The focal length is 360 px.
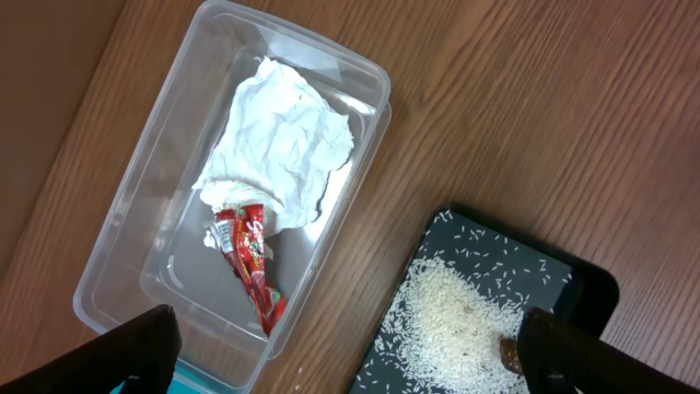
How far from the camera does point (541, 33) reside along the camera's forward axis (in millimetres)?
372

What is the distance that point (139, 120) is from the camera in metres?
0.433

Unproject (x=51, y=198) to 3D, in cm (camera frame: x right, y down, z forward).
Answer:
(-37.7, 0.4, 44.8)

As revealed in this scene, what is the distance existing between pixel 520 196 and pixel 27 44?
0.539 meters

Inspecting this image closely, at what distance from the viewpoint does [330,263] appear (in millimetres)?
400

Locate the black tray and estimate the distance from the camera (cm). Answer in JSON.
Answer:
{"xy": [579, 273], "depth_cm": 35.7}

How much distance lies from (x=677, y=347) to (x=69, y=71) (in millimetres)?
723

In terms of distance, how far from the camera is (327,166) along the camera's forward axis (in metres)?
0.385

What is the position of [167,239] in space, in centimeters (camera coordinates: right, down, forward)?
(-21.3, 5.2, 42.1)

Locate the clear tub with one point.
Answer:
[120,263]

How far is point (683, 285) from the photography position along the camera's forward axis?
1.148 ft

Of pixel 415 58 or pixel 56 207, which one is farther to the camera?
pixel 56 207

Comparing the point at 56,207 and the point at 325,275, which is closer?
the point at 325,275

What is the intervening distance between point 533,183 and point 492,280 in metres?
0.111

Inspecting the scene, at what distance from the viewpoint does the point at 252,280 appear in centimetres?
35.9

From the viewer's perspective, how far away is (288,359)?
40.6 centimetres

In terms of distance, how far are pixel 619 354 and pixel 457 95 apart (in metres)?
0.351

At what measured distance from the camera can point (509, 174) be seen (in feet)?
1.231

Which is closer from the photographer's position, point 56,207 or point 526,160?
point 526,160
